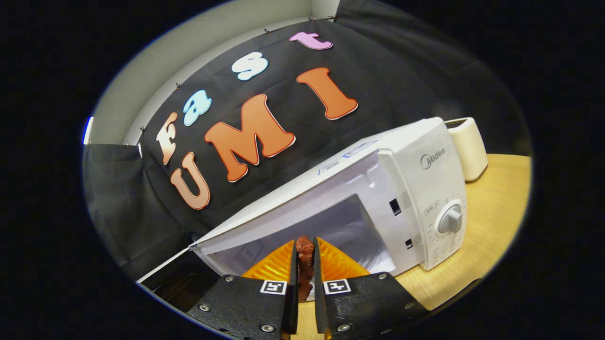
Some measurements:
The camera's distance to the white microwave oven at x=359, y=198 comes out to 5.7in.
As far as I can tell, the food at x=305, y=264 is 3.9in from the camera.
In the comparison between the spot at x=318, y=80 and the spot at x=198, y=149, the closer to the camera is the spot at x=318, y=80.
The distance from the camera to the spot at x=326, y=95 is 20.9in.
